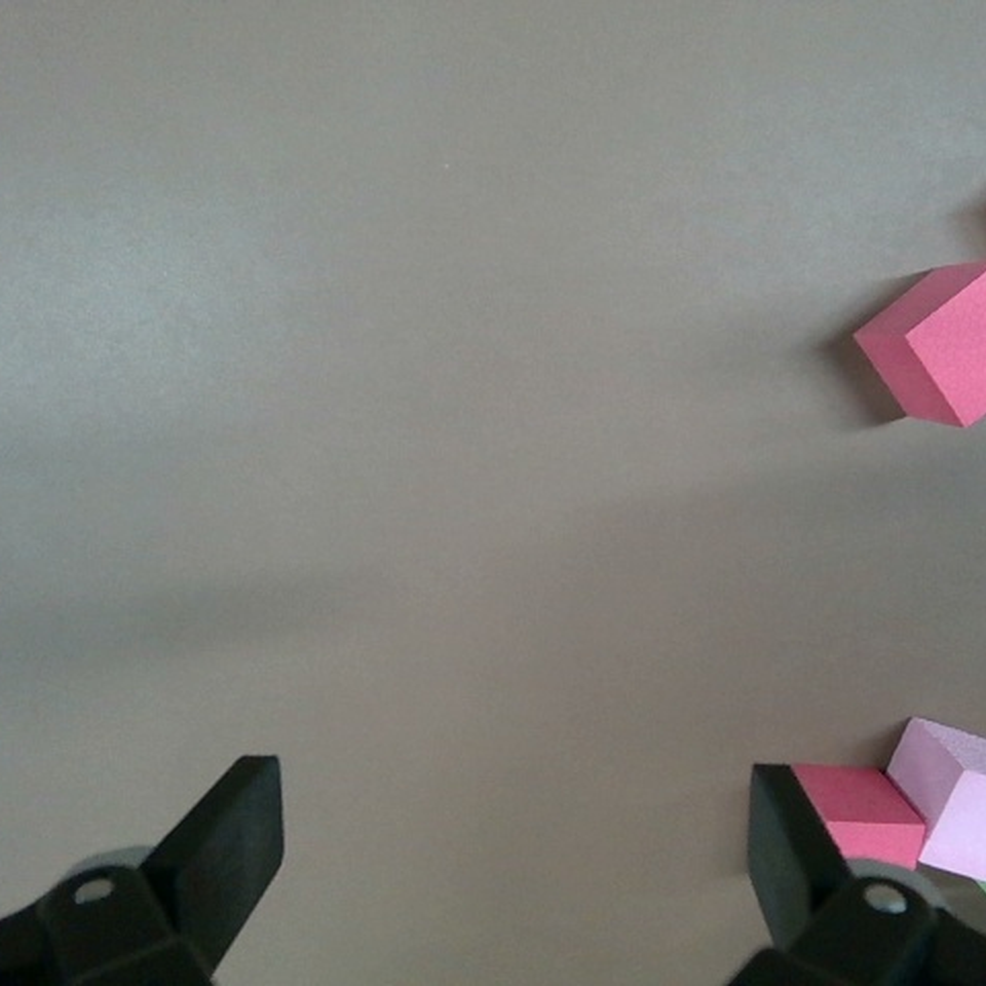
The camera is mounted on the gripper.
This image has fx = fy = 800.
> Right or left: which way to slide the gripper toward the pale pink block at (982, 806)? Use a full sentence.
In this image, the pale pink block at (982, 806) sits on the gripper's right.
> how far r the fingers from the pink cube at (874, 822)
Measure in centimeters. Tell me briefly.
The pink cube at (874, 822) lies roughly 35.9cm from the fingertips.
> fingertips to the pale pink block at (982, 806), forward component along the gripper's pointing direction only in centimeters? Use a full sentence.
The remaining forward travel before the fingers are even with the pale pink block at (982, 806) is 27.5cm.
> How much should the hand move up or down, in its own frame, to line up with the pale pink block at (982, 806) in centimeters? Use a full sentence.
In the tool frame, the up-or-down offset from the tool line to the pale pink block at (982, 806) is 13.6cm down.
